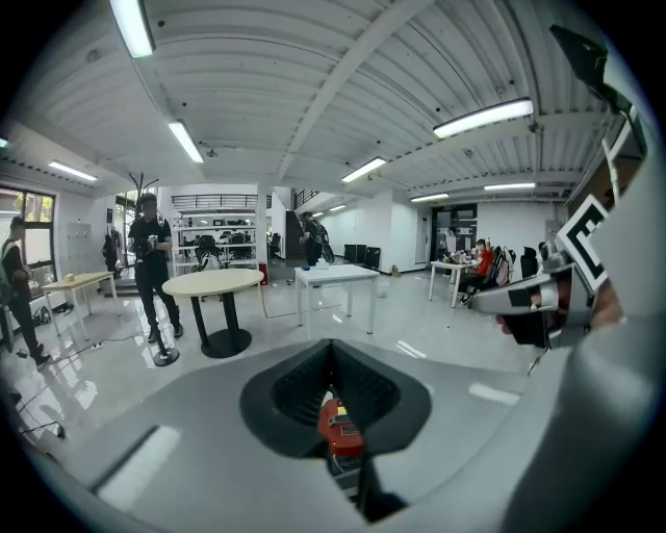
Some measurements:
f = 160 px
<question>Quick one: depth of the spot at (382,335)?
(a) 2.6 ft
(b) 5.4 ft</question>
<answer>b</answer>
<question>how about the spot at (330,169), is it farther than 4.4 ft from the camera
(a) Yes
(b) No</question>
<answer>a</answer>
<question>In this picture, how far from the camera is the spot at (201,172)?
(a) 4.2 ft
(b) 8.2 ft
(c) 5.9 ft</question>
<answer>b</answer>
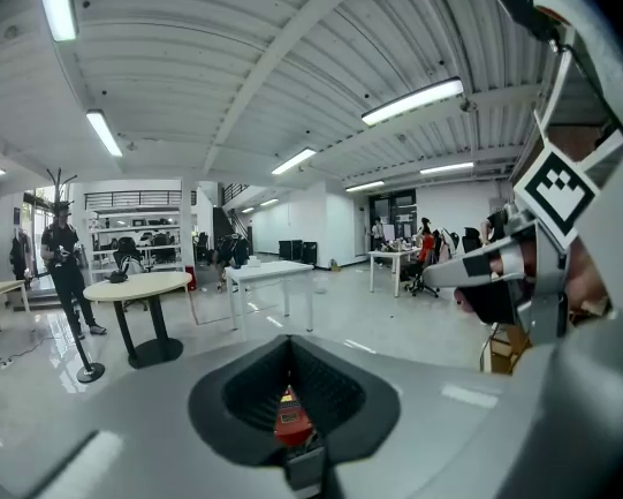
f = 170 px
<question>Quick one: depth of the red vacuum @ (293,418)?
(a) 0.4 ft
(b) 1.6 ft
(c) 0.2 ft
(d) 0.8 ft</question>
<answer>b</answer>
<question>how about the spot at (334,123), is it farther than 4 ft from the camera
(a) No
(b) Yes</question>
<answer>b</answer>
<question>In this picture, how far from the camera is the spot at (349,171)?
(a) 69.3 ft
(b) 14.3 ft
(c) 6.5 ft
(d) 31.5 ft</question>
<answer>b</answer>
